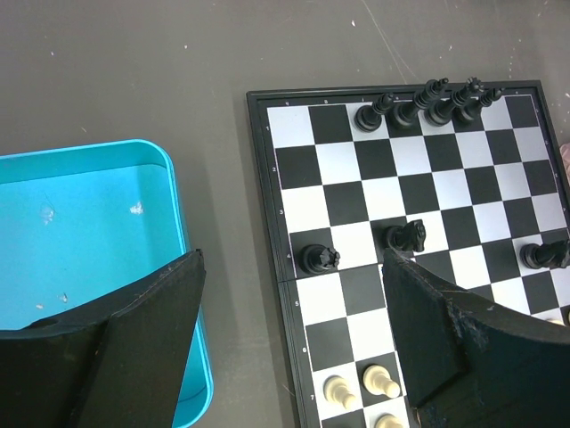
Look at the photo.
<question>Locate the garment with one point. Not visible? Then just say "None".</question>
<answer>None</answer>
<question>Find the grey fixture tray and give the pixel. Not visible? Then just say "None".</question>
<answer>None</answer>
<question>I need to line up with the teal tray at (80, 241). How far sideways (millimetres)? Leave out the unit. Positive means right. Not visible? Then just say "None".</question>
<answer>-158</answer>
